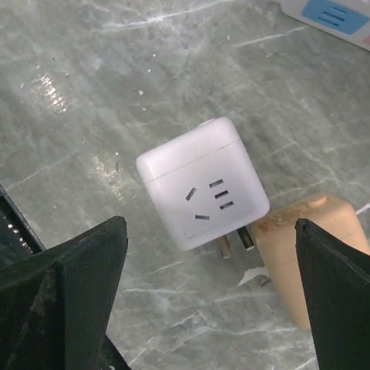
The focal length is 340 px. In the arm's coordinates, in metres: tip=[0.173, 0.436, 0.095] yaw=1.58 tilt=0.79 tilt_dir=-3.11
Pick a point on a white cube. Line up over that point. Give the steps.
White cube: pixel (202, 181)
Going straight down, the gripper lands at: (213, 215)
Gap right in the image ~ -0.005 m
Gap up in the image ~ 0.018 m
Image right, in the arm's axes = (cos(yaw), sin(yaw)) = (cos(1.58), sin(1.58)) = (-0.009, 1.000)
Image up, in the arm's axes = (-sin(yaw), cos(yaw)) = (-1.000, -0.009)
Move = gap right * image right + gap up * image up = -0.005 * (-0.009, 1.000) + 0.018 * (-1.000, -0.009) = (-0.018, -0.005) m
Goal = tip + move = (0.173, 0.436) + (-0.018, -0.005) = (0.155, 0.431) m
Distance to move = sqrt((-0.018)**2 + (-0.005)**2) = 0.019 m
Already lined up (within 0.02 m)? 0.019 < 0.02, so yes
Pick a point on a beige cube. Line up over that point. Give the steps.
Beige cube: pixel (281, 258)
Going straight down, the gripper lands at: (213, 215)
Gap right in the image ~ 0.037 m
Gap up in the image ~ -0.024 m
Image right, in the arm's axes = (cos(yaw), sin(yaw)) = (cos(1.58), sin(1.58)) = (-0.009, 1.000)
Image up, in the arm's axes = (-sin(yaw), cos(yaw)) = (-1.000, -0.009)
Move = gap right * image right + gap up * image up = 0.037 * (-0.009, 1.000) + (-0.024) * (-1.000, -0.009) = (0.024, 0.037) m
Goal = tip + move = (0.173, 0.436) + (0.024, 0.037) = (0.197, 0.473) m
Distance to move = sqrt(0.024**2 + 0.037**2) = 0.044 m
Already lined up (within 0.02 m)? 0.044 >= 0.02, so no
